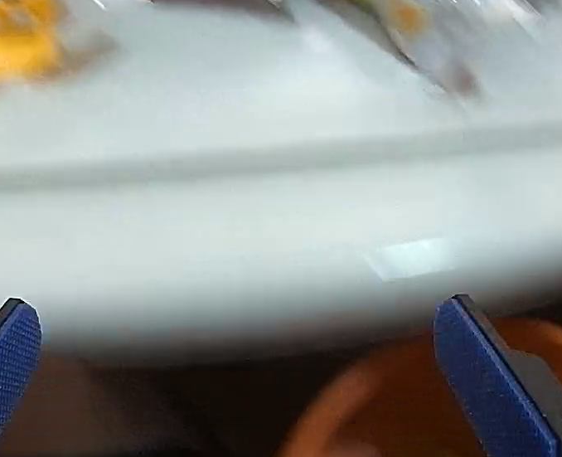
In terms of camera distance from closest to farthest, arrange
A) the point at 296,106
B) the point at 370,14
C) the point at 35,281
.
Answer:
the point at 35,281, the point at 296,106, the point at 370,14

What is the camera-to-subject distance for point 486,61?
250 millimetres

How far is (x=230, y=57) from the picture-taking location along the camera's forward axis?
0.773 ft

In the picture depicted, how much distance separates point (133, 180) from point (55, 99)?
61mm

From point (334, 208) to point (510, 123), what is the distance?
4.12 inches

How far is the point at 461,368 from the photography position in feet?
0.336

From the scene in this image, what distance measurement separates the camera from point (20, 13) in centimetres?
20.7

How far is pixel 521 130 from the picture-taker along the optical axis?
229mm

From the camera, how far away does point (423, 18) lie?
227 mm

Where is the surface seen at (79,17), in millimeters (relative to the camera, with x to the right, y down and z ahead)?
(-92, -96, 207)

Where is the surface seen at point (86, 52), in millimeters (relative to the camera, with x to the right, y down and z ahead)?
(-97, -86, 231)

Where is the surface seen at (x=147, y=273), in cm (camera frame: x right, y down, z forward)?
(-4.7, 1.6, 17.7)

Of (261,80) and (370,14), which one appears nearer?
(261,80)

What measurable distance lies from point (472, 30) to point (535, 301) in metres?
0.129

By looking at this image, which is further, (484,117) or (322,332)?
(484,117)

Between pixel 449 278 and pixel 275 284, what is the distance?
0.224 feet

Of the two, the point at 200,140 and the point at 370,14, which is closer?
the point at 200,140

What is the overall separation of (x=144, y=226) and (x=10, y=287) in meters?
0.057

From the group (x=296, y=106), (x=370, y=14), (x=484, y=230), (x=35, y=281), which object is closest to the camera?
(x=35, y=281)

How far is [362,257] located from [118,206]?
9.5 centimetres

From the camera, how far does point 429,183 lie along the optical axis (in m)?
0.211

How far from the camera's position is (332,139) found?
0.704 ft

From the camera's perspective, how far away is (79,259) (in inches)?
7.01
